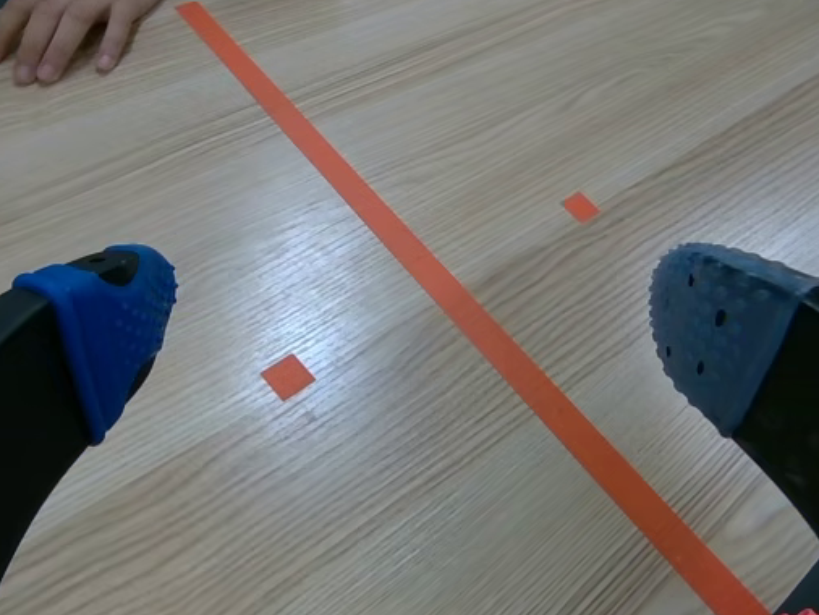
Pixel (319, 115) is 0 cm above the table.
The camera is 30 cm above the table.
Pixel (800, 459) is 22 cm above the table.
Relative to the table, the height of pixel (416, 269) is 0 cm.
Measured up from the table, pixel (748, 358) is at 22 cm.
